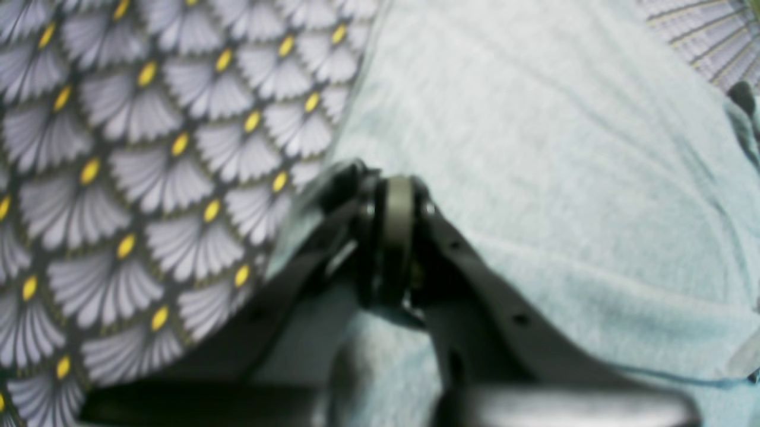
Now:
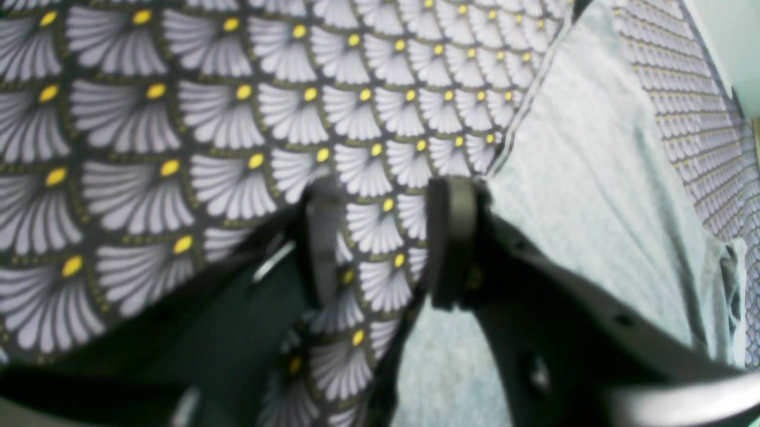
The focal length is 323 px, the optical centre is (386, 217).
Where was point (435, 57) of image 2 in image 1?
[331, 51]
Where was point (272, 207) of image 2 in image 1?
[161, 290]
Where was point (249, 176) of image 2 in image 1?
[123, 264]
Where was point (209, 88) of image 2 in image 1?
[50, 182]
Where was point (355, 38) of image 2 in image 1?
[224, 59]
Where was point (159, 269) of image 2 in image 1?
[43, 398]
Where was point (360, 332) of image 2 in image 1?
hidden
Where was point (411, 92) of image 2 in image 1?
[309, 102]
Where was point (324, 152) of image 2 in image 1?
[212, 206]
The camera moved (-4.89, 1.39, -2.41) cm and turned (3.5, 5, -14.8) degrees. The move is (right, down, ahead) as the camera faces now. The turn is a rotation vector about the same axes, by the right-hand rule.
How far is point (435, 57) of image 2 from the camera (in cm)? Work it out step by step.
In image 1: (331, 51)
Lens distortion: small
Without the rotation = (331, 51) rotated by (-3.5, -5, 14.8) degrees = (345, 61)
Parallax in x = 345 - 435 = -90 px
Pixels from centre = 345 - 386 = -41 px
Depth = (focal length · move right - pixels from centre · move ahead) / parallax = (323 · (-4.89) - (-41) · (-2.41)) / (-90) = (-1579.47 - 98.81) / (-90) = -1678.28 / (-90) = 18.6 cm
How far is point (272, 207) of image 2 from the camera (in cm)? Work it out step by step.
In image 1: (161, 290)
Lens distortion: small
Without the rotation = (161, 290) rotated by (-3.5, -5, 14.8) degrees = (99, 248)
Parallax in x = 99 - 272 = -173 px
Pixels from centre = 99 - 386 = -287 px
Depth = (focal length · move right - pixels from centre · move ahead) / parallax = (323 · (-4.89) - (-287) · (-2.41)) / (-173) = (-1579.47 - 691.67) / (-173) = -2271.14 / (-173) = 13.1 cm
